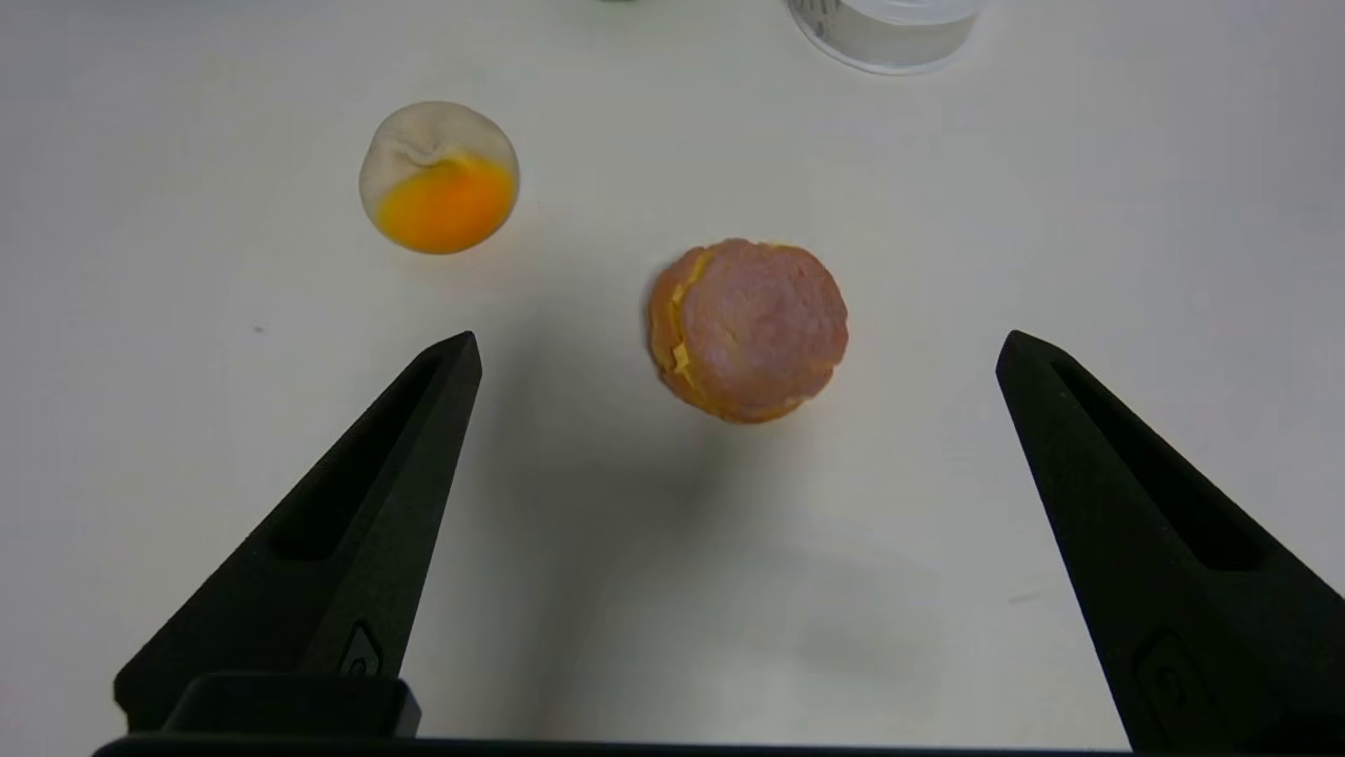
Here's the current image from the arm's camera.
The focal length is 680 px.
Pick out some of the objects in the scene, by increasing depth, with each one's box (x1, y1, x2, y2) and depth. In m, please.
1. round ham cheese stack: [648, 239, 848, 424]; 0.243 m
2. translucent orange squishy ball: [359, 102, 518, 254]; 0.286 m

